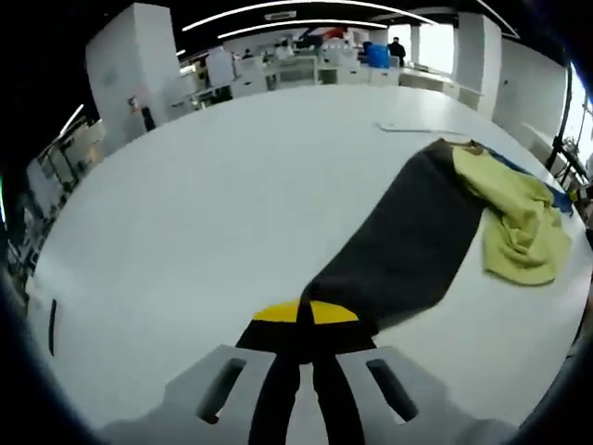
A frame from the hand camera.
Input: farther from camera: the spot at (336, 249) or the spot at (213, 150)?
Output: spot at (213, 150)
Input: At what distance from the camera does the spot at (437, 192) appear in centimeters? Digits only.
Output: 21.7
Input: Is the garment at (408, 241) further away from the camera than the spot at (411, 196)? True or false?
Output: False
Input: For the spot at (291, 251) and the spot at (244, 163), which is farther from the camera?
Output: spot at (244, 163)
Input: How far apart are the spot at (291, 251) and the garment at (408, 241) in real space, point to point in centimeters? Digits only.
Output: 11.7
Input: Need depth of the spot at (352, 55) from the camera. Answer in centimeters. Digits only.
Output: 157.0
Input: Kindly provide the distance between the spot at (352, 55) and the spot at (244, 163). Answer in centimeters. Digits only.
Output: 222.0
